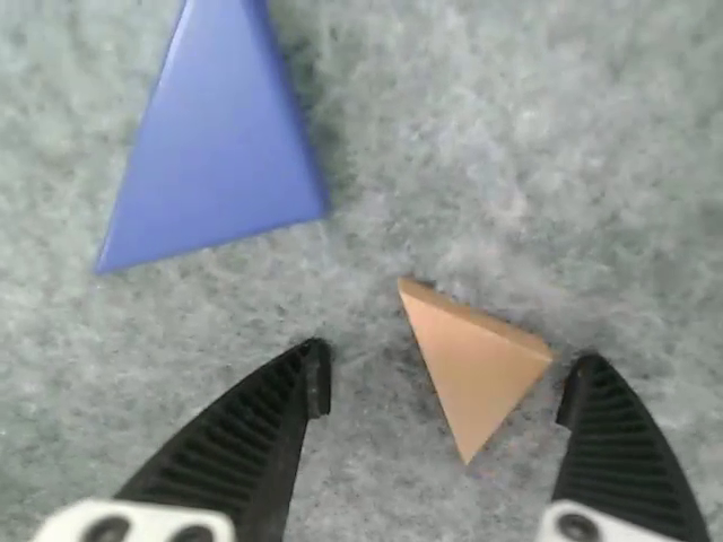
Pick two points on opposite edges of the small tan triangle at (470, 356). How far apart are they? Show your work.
Physical size ≈ 2.3 cm
Endpoints: (429, 372), (532, 333)
Apparent size = √((532 − 429)² + (372 − 333)²) = 110 px
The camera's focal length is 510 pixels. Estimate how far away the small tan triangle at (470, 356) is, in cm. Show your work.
Depth = focal length × physical size ÷ apparent size = 510 × 2.3 ÷ 110 = 10.7 cm
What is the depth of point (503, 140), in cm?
9.4
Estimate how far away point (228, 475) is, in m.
0.083
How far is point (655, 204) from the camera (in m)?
0.097
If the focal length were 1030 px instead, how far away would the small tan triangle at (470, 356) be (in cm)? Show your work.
Depth = focal length × physical size ÷ apparent size = 1030 × 2.3 ÷ 110 = 21.5 cm
